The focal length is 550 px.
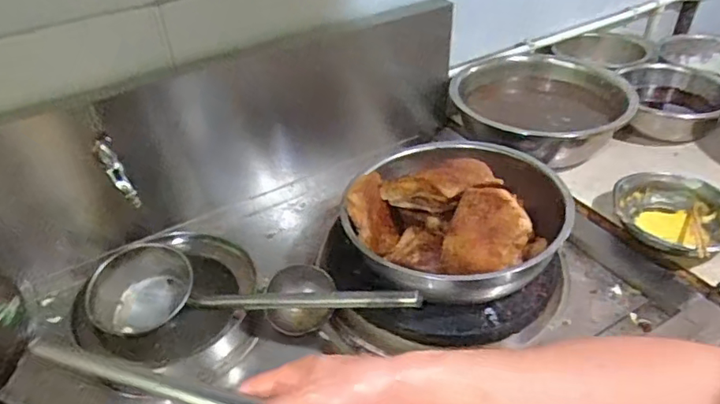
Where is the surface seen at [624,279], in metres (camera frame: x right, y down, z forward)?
(0.492, 0.145, 1.025)

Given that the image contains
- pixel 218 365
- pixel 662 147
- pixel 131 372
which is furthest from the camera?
pixel 662 147

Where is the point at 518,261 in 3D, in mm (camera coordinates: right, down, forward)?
(244, 93, 850)

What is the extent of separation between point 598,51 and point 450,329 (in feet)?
4.451

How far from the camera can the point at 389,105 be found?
1423 millimetres

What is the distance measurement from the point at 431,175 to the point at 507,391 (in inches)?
21.63

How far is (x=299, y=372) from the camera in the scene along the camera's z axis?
16.90 inches

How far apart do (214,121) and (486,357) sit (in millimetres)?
1050

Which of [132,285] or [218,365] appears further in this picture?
[132,285]

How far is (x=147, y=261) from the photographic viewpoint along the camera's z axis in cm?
100.7

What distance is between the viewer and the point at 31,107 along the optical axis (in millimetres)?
1143

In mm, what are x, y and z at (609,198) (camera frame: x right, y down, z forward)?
(538, -8, 1192)

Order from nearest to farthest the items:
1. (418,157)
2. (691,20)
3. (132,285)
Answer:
(132,285) < (418,157) < (691,20)

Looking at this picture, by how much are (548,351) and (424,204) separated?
54.4 cm

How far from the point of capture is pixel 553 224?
0.948 m

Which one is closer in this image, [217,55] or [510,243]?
[510,243]

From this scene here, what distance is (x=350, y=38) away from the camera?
1421 mm

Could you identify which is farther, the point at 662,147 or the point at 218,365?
the point at 662,147

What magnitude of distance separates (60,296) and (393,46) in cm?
100.6

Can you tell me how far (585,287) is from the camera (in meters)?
1.036

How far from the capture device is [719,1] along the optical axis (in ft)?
7.688

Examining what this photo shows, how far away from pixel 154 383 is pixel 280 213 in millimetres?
801

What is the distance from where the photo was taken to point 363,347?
3.028 ft
